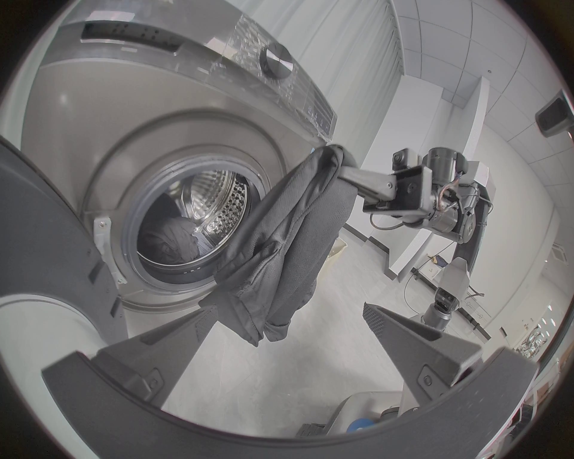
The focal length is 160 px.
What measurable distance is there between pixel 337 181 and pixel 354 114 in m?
1.714

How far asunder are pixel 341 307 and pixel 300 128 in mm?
1038

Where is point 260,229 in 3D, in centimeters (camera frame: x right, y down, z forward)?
(-2.8, 0.1, 16.8)

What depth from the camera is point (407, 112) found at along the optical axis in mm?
1656

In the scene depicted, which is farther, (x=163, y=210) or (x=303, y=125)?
(x=163, y=210)

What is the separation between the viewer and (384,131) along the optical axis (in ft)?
6.351

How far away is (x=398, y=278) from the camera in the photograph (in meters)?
1.652

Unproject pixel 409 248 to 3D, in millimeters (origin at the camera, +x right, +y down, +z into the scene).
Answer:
(1392, 230, 1473)

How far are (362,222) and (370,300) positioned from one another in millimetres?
1624

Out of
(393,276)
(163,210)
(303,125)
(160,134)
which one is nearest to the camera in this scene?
(160,134)

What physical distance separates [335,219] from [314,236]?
0.029 metres

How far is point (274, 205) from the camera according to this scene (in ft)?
0.524

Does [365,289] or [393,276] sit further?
[393,276]

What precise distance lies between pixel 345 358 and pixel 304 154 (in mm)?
916

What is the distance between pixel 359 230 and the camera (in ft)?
8.305

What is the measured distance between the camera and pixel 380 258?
6.855 feet

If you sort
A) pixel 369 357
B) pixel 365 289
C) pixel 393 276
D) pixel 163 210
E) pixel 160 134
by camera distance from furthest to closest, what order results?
pixel 393 276 → pixel 365 289 → pixel 369 357 → pixel 163 210 → pixel 160 134

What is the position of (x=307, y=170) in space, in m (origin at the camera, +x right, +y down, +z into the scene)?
(0.020, -0.057, 0.147)

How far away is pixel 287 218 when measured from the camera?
0.162 meters

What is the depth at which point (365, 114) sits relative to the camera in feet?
4.696

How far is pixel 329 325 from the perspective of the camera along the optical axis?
77.3 centimetres

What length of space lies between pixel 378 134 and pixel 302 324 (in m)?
2.727
